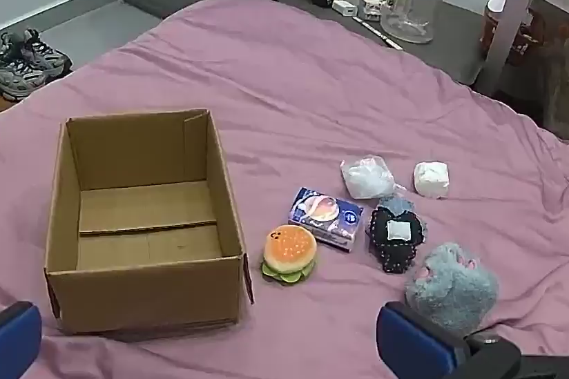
Q1. Now determine: the blue tissue pack located at [325, 217] or the fluffy grey-blue plush located at [451, 288], which is farther from the camera?
A1. blue tissue pack

Q2. Find the depth of the pink bedspread located at [286, 96]. I need it in inches. Number only.
A2. 27.9

Q3. Which has the larger distance to the camera, the dark pouch located at [394, 238] or the white wad located at [432, 179]?
A3. white wad

Q4. What is the distance between the camera and the open cardboard box located at [144, 221]? I need it in inches. Number only.
A4. 20.7

Q5. Judging by the image, how wide do you think the burger plush located at [289, 253] is? I need it in inches. Number only.
A5. 2.0

Q6. So how far away from us is the burger plush located at [289, 253] in this picture? I need it in inches. Number only.
A6. 18.4

